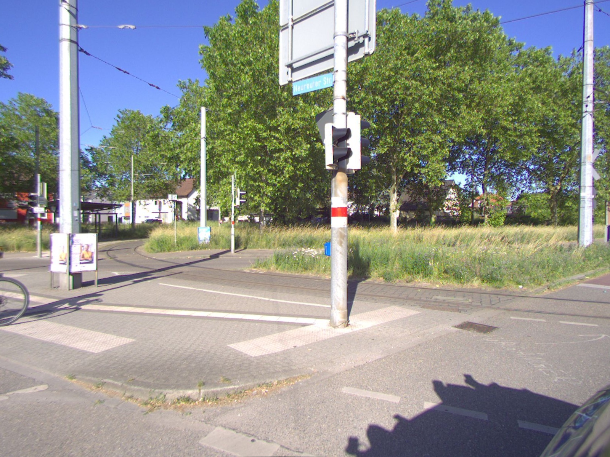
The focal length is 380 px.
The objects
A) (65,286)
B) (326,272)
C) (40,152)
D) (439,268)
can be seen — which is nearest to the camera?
(65,286)

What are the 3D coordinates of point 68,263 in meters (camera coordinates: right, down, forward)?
(-5.38, 0.77, 8.34)

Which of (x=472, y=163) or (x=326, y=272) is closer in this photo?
(x=326, y=272)

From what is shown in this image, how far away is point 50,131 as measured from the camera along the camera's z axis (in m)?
41.2

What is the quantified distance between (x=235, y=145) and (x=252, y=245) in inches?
269

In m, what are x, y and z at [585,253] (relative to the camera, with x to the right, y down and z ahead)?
(8.97, 0.76, 12.73)

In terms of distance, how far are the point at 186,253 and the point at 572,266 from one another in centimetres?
1443

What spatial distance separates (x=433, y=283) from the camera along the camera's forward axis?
9517mm

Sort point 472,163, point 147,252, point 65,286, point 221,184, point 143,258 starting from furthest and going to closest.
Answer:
1. point 472,163
2. point 221,184
3. point 147,252
4. point 143,258
5. point 65,286

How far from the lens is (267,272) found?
37.3 ft

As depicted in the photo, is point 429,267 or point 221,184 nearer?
point 429,267

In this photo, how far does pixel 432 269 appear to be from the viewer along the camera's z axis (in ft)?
32.8

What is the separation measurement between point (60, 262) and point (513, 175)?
165ft

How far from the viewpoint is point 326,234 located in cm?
2087

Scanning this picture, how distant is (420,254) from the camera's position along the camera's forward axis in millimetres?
10039

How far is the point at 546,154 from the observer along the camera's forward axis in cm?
3952

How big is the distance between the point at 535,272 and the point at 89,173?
157ft

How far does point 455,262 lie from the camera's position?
9776mm

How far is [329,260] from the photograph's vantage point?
11797 millimetres

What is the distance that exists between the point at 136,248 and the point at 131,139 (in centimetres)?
3416

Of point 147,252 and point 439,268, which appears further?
point 147,252

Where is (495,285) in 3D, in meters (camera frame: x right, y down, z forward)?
(4.55, 1.32, 9.40)

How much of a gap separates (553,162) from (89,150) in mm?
56280
